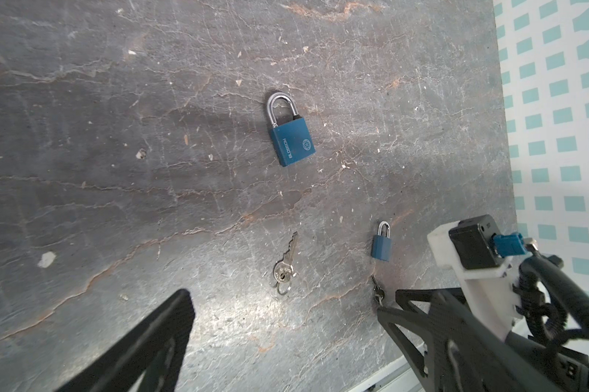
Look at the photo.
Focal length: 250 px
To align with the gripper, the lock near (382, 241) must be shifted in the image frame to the left.
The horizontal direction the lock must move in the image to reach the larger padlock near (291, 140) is left.
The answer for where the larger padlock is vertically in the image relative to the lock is up.
